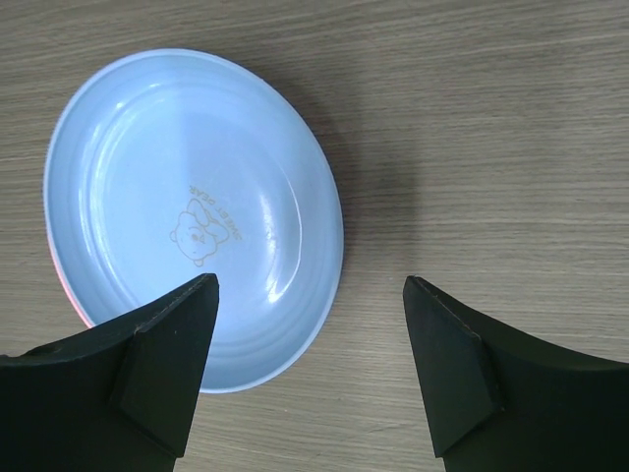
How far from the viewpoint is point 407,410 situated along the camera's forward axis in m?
0.24

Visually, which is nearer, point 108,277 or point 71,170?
point 71,170

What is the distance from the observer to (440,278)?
22.3cm

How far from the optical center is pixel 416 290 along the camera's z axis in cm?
13.0

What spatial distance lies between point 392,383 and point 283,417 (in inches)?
3.23

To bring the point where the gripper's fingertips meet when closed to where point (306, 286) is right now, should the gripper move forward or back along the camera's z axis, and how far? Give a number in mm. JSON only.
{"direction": "forward", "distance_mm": 73}

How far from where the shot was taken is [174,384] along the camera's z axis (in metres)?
0.10

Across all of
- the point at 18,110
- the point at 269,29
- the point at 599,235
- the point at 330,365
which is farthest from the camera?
the point at 18,110

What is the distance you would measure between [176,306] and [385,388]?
180mm

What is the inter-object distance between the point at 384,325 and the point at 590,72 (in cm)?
17.1

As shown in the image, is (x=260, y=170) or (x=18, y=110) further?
(x=18, y=110)

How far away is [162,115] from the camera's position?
0.23 meters

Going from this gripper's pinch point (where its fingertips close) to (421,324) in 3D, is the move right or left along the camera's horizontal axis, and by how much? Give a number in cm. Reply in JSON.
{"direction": "right", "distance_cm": 3.7}

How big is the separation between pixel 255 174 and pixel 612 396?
198 millimetres

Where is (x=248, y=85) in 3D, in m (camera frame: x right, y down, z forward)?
(-0.034, -0.076, 0.193)

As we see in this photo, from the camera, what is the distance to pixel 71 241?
0.25 metres

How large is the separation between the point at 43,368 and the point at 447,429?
0.09m

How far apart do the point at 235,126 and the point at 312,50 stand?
61 millimetres

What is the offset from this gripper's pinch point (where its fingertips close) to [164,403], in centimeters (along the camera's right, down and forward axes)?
(-3.6, 2.5, -5.2)

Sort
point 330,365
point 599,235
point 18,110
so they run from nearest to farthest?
point 599,235 < point 330,365 < point 18,110

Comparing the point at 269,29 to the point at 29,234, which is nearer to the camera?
the point at 269,29

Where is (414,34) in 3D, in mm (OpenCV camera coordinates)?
(52, -106, 202)

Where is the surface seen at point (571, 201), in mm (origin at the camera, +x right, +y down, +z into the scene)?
(133, -18, 198)

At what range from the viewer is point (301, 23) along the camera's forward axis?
215 millimetres

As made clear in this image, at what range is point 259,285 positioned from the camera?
23.8cm

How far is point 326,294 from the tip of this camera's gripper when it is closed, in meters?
0.05

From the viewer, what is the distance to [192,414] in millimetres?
120
